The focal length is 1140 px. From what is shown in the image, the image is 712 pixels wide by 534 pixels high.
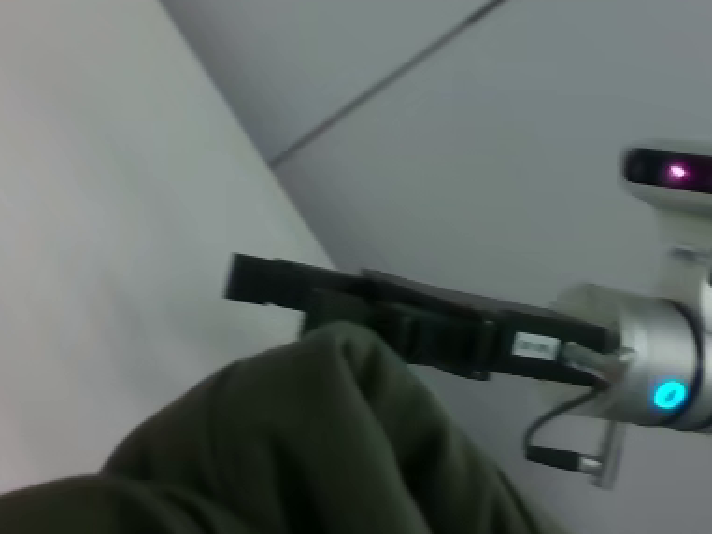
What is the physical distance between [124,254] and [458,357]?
189mm

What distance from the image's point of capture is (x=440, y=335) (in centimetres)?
44.7

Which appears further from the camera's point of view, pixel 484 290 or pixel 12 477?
pixel 484 290

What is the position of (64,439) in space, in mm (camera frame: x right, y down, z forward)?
(-111, 66, 441)

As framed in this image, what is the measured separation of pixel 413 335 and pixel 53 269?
0.538 feet

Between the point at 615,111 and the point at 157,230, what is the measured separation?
0.33 metres

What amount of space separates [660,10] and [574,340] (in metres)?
0.35

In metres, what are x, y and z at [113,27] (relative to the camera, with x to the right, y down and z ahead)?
(-0.148, -0.147, 0.693)

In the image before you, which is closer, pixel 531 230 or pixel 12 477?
pixel 12 477

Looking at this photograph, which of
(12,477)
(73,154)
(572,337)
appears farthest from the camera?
(73,154)

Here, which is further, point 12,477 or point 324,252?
point 324,252

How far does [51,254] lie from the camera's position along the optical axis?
1.644 ft

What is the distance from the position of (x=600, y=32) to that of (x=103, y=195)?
1.179 ft

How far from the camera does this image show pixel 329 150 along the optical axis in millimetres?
821

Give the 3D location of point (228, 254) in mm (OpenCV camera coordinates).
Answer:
(-72, -7, 649)

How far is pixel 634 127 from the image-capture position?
757 millimetres

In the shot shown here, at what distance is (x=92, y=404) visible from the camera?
1.532ft

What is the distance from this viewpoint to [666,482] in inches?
31.26

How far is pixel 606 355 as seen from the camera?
18.71 inches

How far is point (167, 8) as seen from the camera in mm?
822

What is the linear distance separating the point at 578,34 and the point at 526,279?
0.17m

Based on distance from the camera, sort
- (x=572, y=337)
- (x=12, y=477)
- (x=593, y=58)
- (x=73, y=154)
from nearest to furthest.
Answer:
(x=12, y=477) < (x=572, y=337) < (x=73, y=154) < (x=593, y=58)

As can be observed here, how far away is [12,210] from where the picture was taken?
49.5 centimetres
